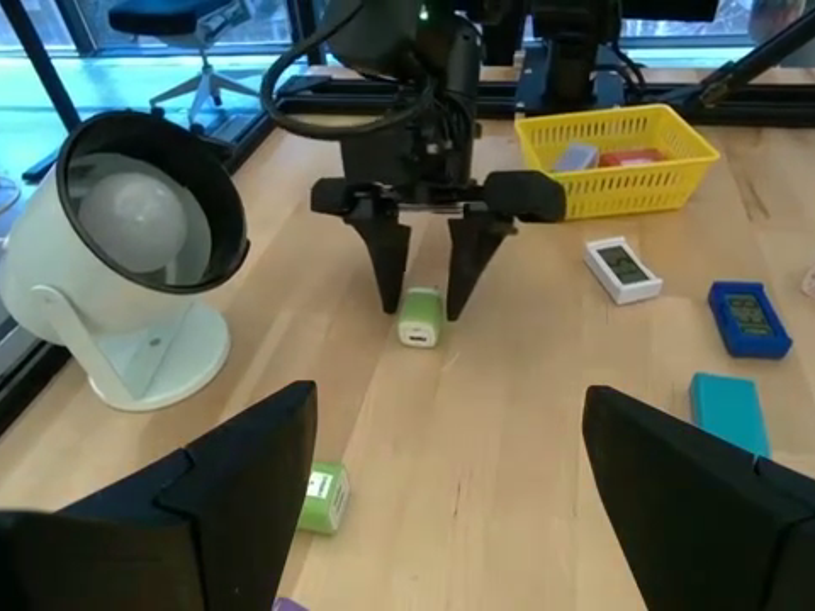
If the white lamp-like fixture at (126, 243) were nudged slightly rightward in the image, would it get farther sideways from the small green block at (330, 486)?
no
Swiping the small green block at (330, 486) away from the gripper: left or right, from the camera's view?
left
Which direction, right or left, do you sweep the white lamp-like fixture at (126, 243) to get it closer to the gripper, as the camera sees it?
right
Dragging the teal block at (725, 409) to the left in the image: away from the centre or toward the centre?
toward the centre
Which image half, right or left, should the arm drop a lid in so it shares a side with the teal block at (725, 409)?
right
